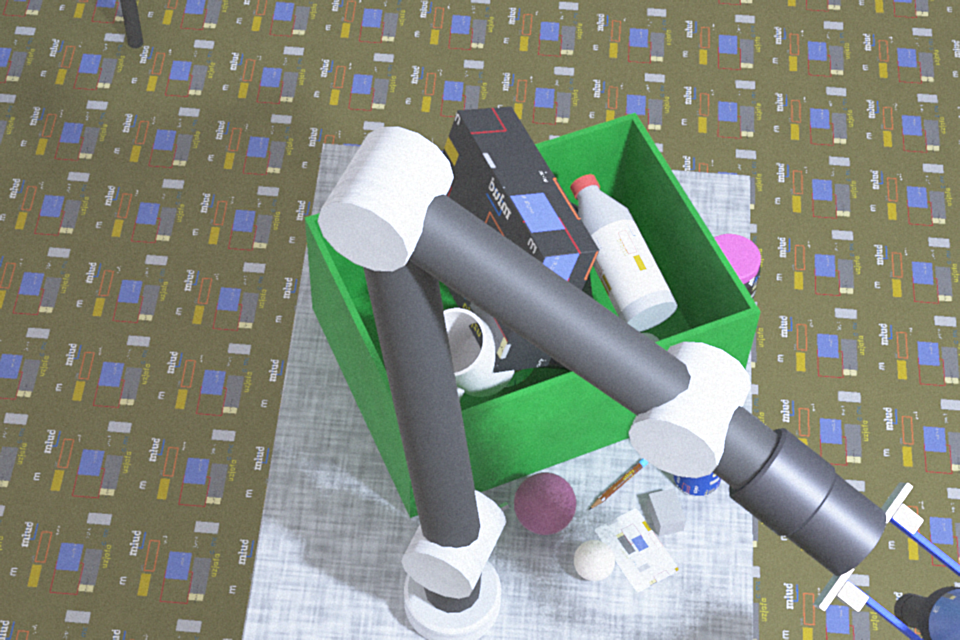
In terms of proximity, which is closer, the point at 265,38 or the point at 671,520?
the point at 671,520

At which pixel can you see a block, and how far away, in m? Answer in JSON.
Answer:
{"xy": [666, 512], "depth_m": 2.003}

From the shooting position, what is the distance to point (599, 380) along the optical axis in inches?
59.20

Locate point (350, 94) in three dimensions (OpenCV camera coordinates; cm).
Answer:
(-22.8, -39.7, 330.1)

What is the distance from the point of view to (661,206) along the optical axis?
2.130 m

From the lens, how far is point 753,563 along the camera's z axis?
2.789 meters

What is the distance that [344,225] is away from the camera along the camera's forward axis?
1426 mm

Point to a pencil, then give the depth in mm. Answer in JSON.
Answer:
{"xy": [620, 482], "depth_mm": 2041}

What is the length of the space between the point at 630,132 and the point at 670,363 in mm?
679

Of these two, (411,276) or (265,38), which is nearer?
(411,276)

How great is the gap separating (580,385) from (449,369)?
36.0 cm

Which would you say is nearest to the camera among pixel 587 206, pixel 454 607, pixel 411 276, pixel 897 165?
pixel 411 276

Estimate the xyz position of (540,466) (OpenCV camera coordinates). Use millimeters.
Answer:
(66, 160, 2048)

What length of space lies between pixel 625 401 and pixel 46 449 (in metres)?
1.569

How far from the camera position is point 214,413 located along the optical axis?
291.5 cm

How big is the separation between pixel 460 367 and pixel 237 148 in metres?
1.307

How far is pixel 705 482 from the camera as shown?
79.27 inches

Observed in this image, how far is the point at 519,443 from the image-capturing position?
6.518ft

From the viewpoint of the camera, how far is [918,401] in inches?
116.59
